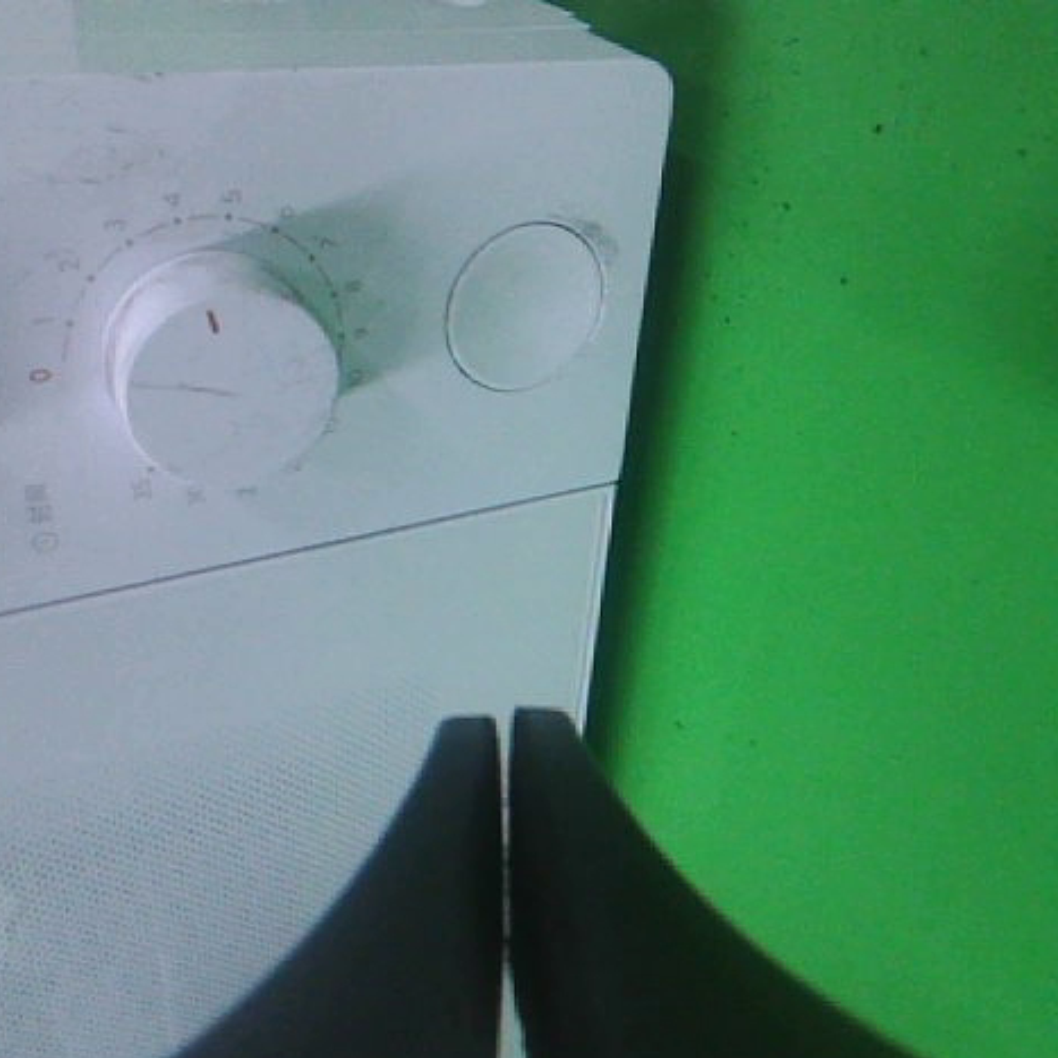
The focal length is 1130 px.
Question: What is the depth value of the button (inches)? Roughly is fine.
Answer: Roughly 8 in.

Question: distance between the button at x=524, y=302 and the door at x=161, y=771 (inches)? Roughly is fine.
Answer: Roughly 5 in in a straight line.

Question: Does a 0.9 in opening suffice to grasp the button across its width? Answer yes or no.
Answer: no

